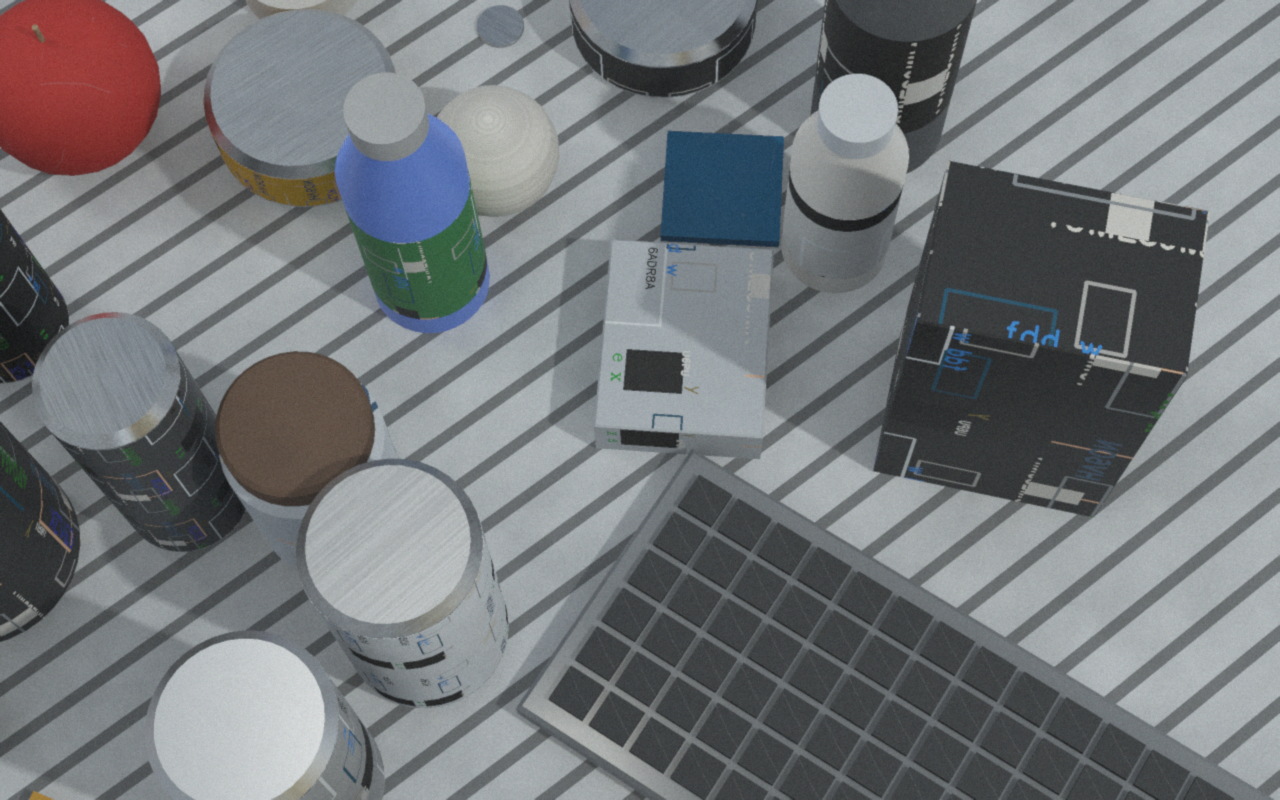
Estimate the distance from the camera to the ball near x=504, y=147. 0.813 m
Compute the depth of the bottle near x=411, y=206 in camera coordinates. 0.738 m
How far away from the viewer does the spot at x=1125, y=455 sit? 0.736 m
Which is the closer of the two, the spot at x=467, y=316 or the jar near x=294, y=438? The jar near x=294, y=438
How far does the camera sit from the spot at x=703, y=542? 0.791 m
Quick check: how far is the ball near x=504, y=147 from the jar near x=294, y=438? 0.172 m
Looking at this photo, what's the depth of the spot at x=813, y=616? 0.776 m
